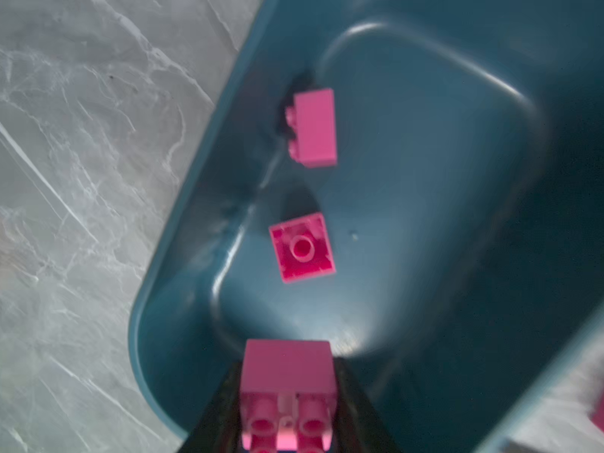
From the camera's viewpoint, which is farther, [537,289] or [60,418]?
[60,418]

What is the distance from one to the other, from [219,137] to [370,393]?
0.104 meters

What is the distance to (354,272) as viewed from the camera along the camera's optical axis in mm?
165

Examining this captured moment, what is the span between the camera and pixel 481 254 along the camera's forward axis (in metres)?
0.150

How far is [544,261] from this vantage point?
121 mm

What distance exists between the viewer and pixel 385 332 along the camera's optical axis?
16.7 cm

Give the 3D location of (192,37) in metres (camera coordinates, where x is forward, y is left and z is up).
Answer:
(0.165, 0.073, 0.117)

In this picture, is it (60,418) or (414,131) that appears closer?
(414,131)

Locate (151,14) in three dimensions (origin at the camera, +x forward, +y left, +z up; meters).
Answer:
(0.166, 0.101, 0.133)

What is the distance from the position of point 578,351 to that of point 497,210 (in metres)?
0.073

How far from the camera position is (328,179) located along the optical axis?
0.160m

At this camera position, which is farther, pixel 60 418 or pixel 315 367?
pixel 60 418

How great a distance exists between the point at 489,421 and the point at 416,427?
0.041m

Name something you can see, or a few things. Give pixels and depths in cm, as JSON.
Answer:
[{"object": "pink brick", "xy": [286, 369], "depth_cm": 7.9}]

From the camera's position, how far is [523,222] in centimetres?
13.8

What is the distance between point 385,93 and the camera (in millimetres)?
150

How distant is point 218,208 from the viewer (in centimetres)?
13.9

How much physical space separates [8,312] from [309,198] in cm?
28.1
